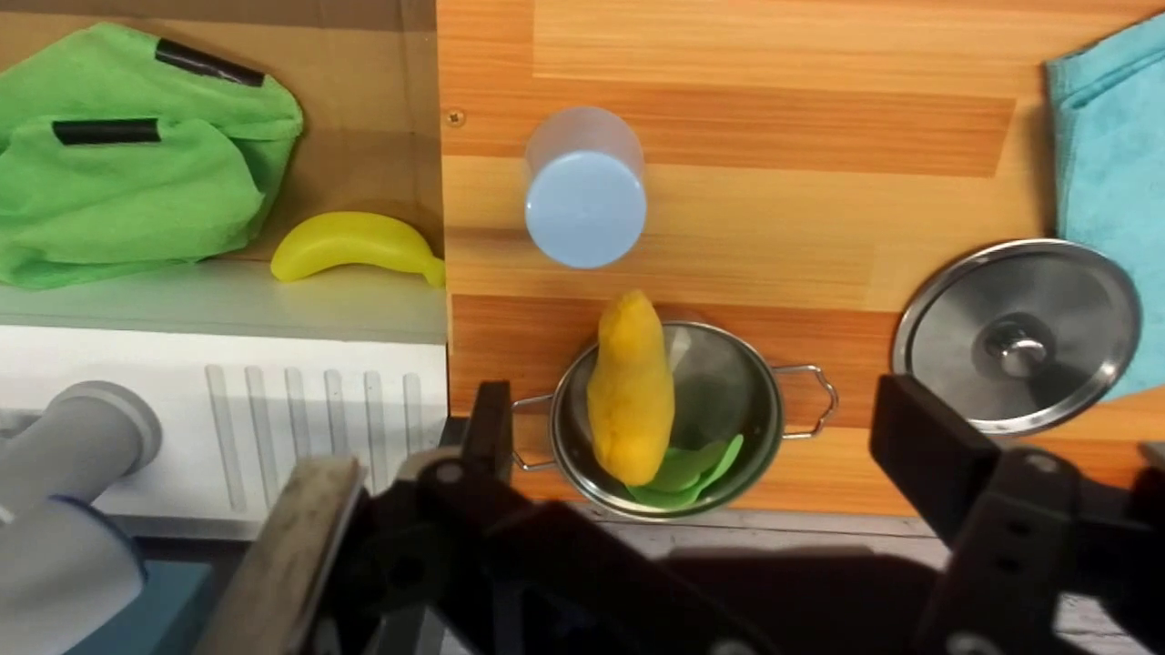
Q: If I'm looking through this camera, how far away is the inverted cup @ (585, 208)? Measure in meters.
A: 0.209 meters
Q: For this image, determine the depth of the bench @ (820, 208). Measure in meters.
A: 0.277 meters
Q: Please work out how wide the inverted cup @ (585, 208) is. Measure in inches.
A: 1.4 inches
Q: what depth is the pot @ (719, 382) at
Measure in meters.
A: 0.290 meters
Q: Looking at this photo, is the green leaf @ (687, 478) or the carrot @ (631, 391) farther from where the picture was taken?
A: the green leaf
